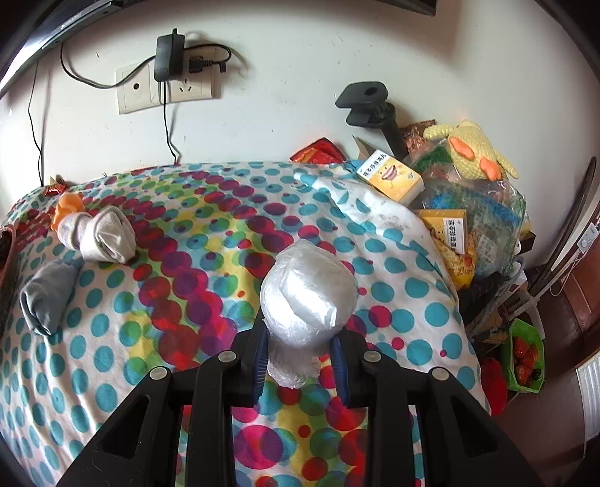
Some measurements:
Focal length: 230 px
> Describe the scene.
A black two-fingered gripper reaches over a surface covered with a colorful polka-dot cloth, with a bundle of whitish plastic between its fingers. Rolled-up fabric items lie on the left, while small packages, a plastic bag and a yellow toy are piled on the right. Behind them is a white wall with outlets and black cables.
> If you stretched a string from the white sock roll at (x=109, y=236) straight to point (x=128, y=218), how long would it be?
I'd say 10.0 centimetres.
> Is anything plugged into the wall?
Yes, a black adapter is plugged into the wall outlet.
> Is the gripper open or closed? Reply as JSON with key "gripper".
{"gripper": "open"}
